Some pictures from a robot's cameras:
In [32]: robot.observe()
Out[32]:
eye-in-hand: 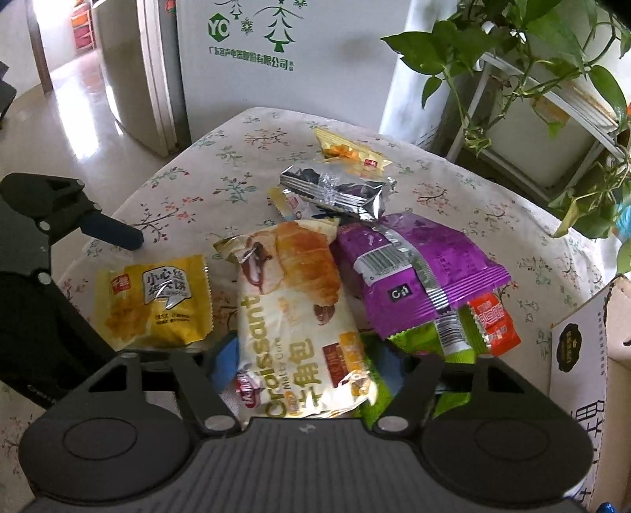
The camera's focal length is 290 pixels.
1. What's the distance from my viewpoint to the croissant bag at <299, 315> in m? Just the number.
0.14
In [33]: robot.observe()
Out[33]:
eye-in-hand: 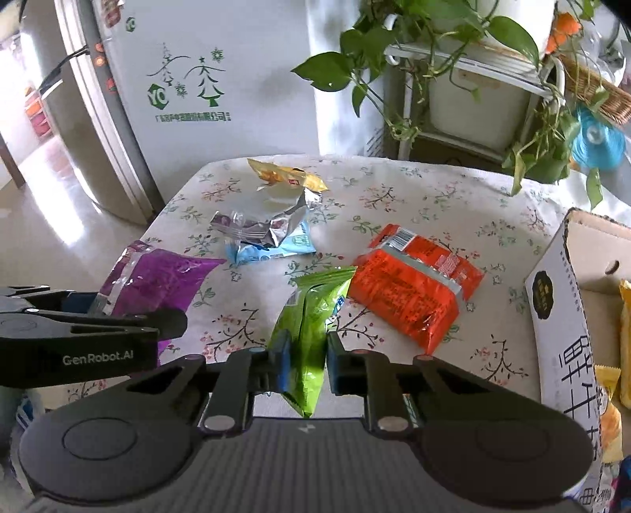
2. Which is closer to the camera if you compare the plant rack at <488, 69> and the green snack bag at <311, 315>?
green snack bag
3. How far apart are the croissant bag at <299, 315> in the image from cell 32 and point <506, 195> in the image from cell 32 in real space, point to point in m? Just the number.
0.34
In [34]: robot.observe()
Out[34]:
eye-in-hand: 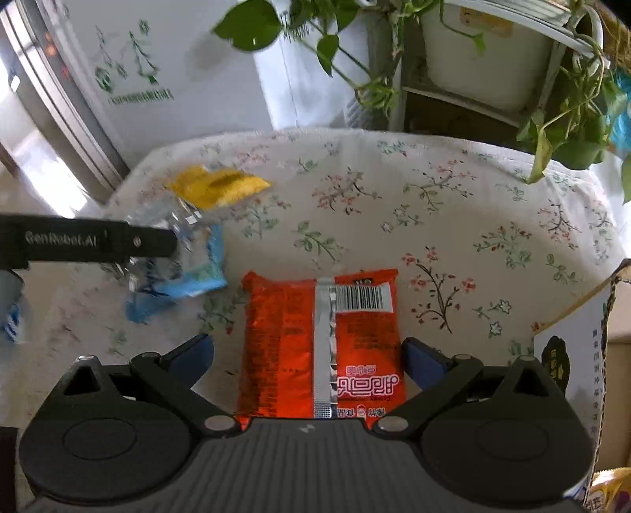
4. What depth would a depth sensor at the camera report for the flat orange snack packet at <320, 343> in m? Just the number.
0.14
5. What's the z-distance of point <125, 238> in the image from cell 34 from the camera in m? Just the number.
0.11
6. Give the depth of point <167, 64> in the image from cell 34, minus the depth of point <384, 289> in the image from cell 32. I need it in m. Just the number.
0.12
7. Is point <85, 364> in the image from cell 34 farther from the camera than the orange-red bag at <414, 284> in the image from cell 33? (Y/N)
N
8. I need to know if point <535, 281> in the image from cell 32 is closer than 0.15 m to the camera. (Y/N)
N
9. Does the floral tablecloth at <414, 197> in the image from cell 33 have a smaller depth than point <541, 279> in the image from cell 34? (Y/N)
N
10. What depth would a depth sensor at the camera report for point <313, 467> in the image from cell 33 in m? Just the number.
0.04
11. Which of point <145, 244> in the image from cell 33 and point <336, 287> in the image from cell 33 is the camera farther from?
point <145, 244> in the image from cell 33
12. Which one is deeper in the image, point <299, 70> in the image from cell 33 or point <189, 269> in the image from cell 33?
point <299, 70> in the image from cell 33
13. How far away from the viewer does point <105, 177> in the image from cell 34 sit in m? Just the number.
0.61
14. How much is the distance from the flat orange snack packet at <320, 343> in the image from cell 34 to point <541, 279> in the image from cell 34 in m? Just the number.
0.17
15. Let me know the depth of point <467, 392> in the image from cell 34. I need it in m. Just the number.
0.07
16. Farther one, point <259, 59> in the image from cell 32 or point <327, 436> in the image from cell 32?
point <259, 59> in the image from cell 32
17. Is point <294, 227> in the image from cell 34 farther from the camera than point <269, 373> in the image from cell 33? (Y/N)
Y
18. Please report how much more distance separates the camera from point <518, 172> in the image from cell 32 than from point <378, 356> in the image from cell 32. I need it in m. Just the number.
0.34
